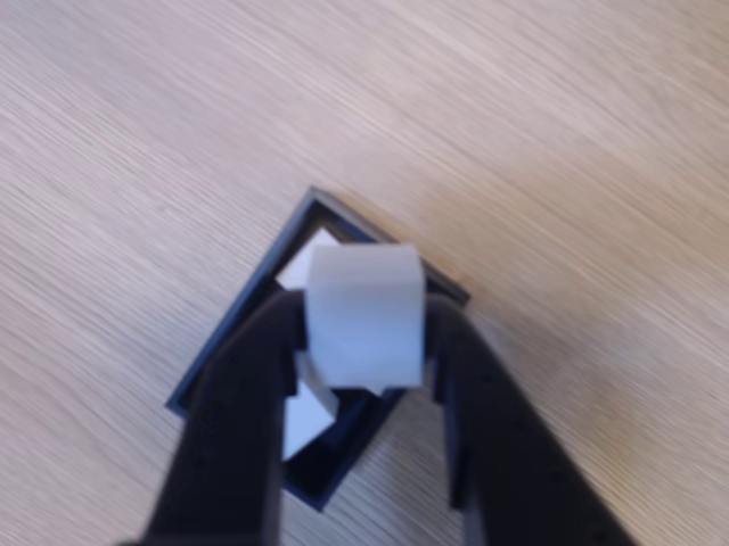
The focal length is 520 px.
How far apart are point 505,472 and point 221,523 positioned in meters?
0.043

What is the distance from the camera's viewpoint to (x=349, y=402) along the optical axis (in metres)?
0.165

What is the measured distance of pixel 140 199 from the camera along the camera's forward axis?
0.586 ft

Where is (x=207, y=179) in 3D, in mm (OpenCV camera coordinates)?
(-51, -28, 175)

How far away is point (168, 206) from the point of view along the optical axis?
0.582 ft

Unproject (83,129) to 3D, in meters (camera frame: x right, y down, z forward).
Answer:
(-0.108, -0.052, 0.180)

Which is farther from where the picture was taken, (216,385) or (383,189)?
(383,189)

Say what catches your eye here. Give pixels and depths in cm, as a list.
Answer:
- box (332, 479): 16.4 cm

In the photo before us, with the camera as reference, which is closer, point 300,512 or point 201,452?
point 201,452

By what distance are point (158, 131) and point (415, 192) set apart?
0.315 feet

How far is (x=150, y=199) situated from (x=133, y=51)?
61mm

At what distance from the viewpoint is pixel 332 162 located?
0.568ft

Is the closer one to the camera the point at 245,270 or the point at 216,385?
the point at 216,385

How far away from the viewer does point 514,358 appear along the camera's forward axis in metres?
0.166

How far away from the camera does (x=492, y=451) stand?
7.7 cm

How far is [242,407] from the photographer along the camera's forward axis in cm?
8.8

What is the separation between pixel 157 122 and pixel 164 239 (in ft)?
0.144

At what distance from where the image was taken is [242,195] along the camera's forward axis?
0.174m
